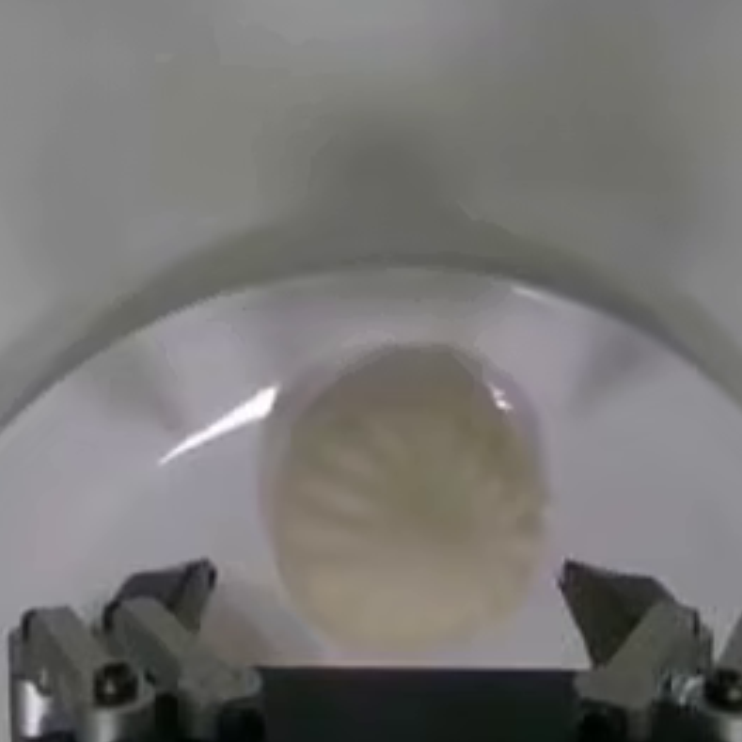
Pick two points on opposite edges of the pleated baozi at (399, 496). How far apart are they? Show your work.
Actual span ≈ 8.4 cm
Opposite edges: (260, 496), (545, 496)
Span in pixels = 545 − 260 = 285 px
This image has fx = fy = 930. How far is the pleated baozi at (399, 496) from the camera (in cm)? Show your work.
Distance = focal length × actual span / span in pixels = 930 × 8.4 / 285 = 27.4 cm
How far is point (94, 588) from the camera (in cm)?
26.4
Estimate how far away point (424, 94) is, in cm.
28.4
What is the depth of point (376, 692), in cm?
16.0
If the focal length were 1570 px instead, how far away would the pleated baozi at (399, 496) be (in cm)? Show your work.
Distance = focal length × actual span / span in pixels = 1570 × 8.4 / 285 = 46.3 cm
